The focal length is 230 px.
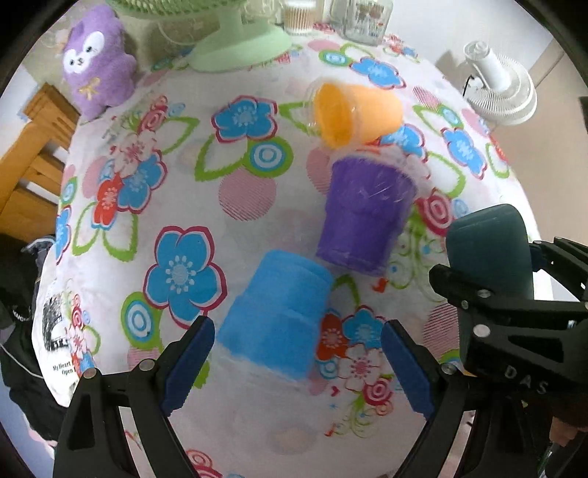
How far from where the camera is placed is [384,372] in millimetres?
172

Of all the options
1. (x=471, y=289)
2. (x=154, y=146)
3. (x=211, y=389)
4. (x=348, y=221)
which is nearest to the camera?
(x=471, y=289)

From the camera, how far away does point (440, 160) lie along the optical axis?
21.3 centimetres

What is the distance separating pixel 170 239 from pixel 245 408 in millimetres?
170

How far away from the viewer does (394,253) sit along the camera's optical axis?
0.191 m

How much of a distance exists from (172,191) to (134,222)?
0.054 metres

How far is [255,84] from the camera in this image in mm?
228

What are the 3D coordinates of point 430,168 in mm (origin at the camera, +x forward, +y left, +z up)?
(210, -153, 100)

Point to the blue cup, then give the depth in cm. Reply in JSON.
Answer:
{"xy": [276, 313], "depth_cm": 12.4}

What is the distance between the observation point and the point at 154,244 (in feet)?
0.617

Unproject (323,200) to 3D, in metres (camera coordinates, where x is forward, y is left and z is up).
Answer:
(0.198, -0.025, 0.050)

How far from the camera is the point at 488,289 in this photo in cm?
8.0

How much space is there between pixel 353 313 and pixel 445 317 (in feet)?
0.329

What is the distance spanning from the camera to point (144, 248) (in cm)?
18.7

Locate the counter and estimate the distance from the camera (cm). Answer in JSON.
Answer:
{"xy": [257, 205], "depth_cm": 19.6}

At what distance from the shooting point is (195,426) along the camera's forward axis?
157mm

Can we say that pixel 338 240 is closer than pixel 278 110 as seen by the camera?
Yes

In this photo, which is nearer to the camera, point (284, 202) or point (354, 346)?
point (354, 346)

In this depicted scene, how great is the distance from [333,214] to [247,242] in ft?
0.261
